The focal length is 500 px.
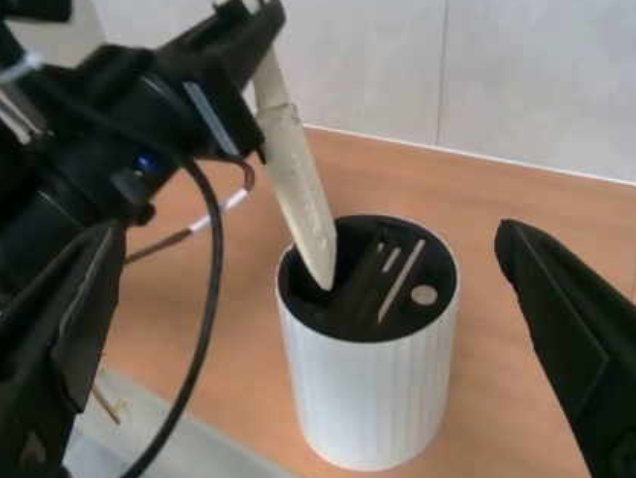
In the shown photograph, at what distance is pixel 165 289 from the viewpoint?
2.348 ft

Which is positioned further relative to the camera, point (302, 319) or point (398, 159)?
point (398, 159)

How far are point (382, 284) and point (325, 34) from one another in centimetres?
57.0

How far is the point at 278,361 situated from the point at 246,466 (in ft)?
0.419

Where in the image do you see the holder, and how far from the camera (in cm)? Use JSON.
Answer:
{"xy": [371, 384], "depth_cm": 38.7}

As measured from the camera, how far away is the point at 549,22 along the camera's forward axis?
679 millimetres

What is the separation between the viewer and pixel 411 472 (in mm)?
484

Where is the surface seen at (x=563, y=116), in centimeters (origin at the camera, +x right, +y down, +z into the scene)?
(35.3, -17.7, 74.8)

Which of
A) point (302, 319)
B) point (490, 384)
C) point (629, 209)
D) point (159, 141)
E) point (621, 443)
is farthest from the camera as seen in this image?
point (629, 209)

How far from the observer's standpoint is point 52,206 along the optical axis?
24.6cm

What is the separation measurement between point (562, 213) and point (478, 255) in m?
0.158

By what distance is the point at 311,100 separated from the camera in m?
0.939

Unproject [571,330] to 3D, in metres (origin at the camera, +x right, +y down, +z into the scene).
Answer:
(0.050, 0.018, 0.103)

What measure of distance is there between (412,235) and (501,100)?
42.9 cm

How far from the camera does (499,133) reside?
810 millimetres

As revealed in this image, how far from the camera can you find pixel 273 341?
24.43 inches

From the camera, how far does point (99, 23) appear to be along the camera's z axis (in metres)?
1.063

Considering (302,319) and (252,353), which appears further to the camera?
(252,353)
